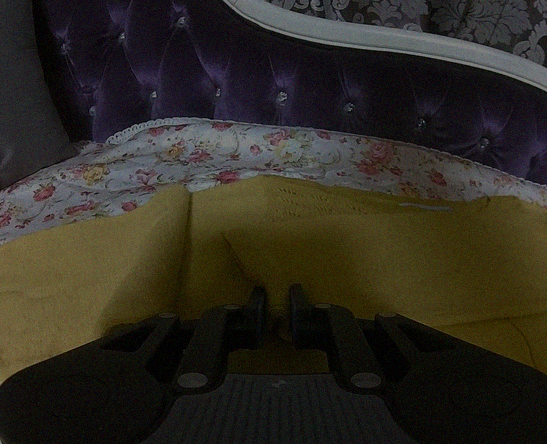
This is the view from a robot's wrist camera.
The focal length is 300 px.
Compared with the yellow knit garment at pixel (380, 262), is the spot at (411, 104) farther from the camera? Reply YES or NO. YES
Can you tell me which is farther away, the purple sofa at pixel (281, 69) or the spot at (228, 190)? the purple sofa at pixel (281, 69)
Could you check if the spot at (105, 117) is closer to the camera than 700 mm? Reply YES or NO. YES
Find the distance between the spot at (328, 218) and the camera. 189 mm
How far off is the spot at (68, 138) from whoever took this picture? 315 mm
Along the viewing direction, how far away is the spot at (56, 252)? 166 mm
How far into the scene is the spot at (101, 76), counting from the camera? 356 mm
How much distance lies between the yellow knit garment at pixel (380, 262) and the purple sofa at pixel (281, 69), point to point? 309 mm
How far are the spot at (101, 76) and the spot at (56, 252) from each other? 331 mm
